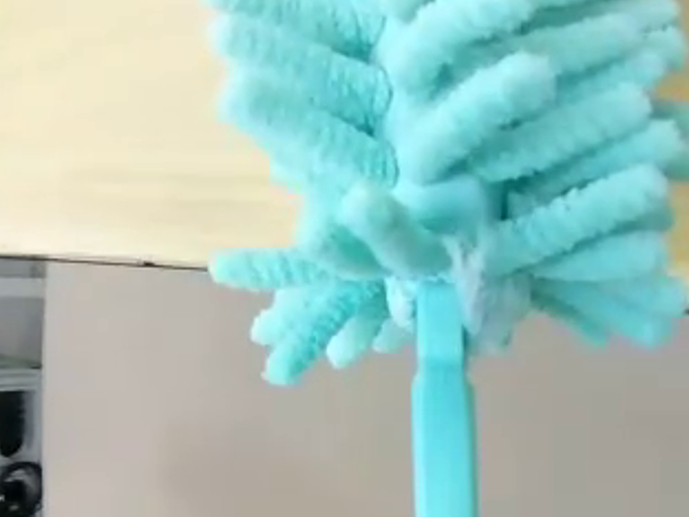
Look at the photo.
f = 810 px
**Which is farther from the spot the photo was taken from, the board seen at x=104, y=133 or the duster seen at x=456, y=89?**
board

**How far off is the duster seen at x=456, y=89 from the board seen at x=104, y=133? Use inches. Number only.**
9.6

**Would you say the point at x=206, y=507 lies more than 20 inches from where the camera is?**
Yes

